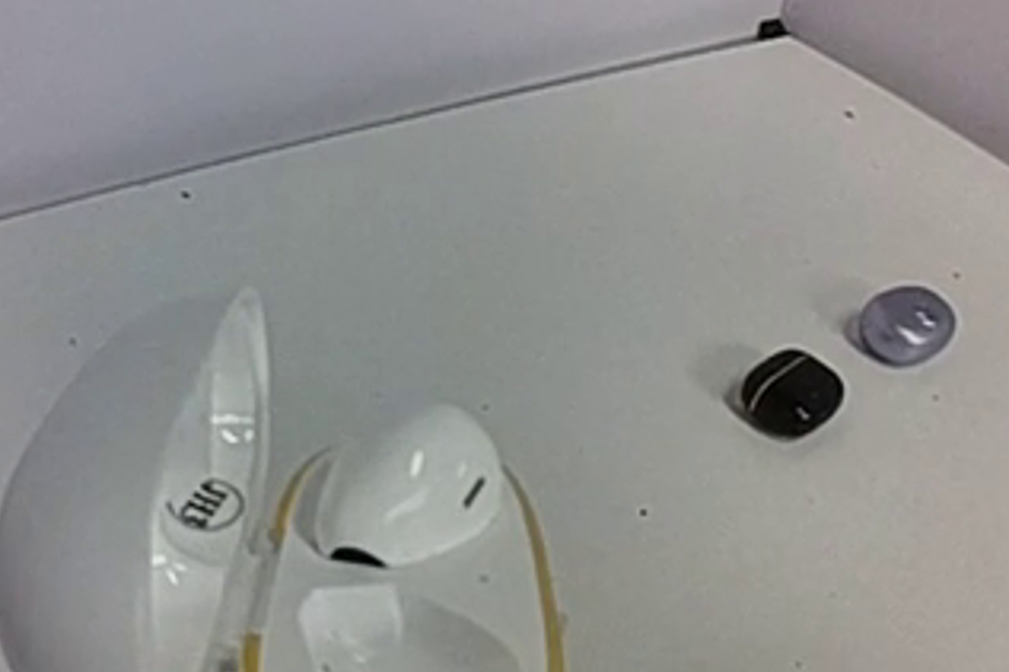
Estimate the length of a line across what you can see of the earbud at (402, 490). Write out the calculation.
True span ≈ 1.1 cm
Opposite edges: (377, 434), (432, 556)
Span in pixels = √((432 − 377)² + (556 − 434)²) = 134 px
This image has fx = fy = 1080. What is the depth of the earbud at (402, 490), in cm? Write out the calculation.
Distance from the camera = focal length × true span / span in pixels = 1080 × 1.1 / 134 = 8.9 cm
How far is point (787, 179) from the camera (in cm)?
73.0
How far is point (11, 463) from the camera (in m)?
0.454
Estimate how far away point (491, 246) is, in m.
0.627
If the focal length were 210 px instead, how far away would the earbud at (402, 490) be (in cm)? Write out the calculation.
Distance from the camera = focal length × true span / span in pixels = 210 × 1.1 / 134 = 1.7 cm
